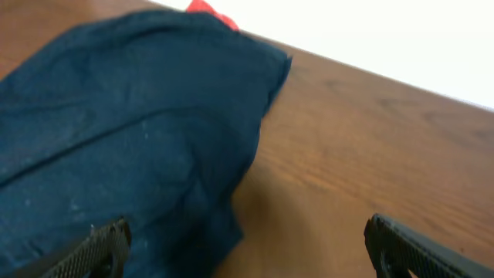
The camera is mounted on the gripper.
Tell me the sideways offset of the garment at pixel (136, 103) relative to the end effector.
I'd say 4.7 in to the left.

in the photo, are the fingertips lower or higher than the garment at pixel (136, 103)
In the photo, the fingertips appear lower than the garment at pixel (136, 103).

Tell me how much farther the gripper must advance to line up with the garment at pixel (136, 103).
That'd be 7.1 in.

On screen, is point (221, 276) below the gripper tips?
Yes.

